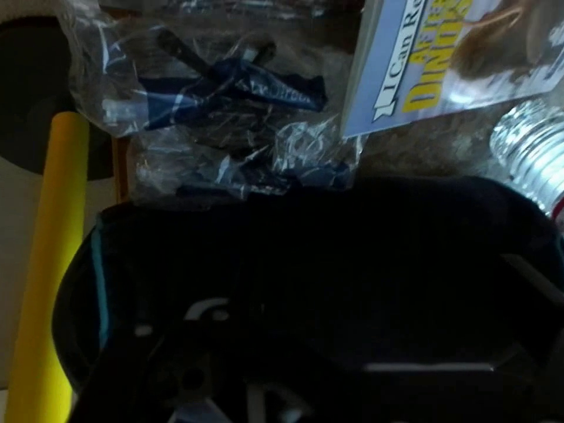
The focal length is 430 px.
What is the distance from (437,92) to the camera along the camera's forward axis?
0.296 metres

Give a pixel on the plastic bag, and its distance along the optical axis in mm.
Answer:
[214,106], 219 mm

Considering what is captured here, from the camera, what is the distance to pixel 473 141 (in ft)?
1.269

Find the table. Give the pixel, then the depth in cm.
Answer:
[430, 146], 37.6 cm

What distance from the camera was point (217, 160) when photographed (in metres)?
0.241

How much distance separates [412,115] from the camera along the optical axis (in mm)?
298

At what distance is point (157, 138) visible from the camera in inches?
8.55

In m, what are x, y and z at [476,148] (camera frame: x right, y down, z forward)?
(0.182, -0.059, 0.396)

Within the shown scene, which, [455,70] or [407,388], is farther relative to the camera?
[455,70]

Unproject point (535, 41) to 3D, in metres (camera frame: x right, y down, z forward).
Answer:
(0.188, -0.126, 0.313)

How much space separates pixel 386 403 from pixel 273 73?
189 millimetres

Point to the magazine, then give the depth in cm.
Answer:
[472,64], 29.7 cm

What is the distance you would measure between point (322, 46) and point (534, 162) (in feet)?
0.755

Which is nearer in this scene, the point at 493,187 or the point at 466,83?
the point at 466,83

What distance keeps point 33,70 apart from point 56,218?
0.263 m

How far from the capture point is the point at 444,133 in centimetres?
36.8

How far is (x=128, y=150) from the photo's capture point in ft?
0.737

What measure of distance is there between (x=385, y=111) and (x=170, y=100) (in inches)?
5.62

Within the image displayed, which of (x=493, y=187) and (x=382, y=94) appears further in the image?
(x=493, y=187)

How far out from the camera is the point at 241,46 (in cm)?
21.4
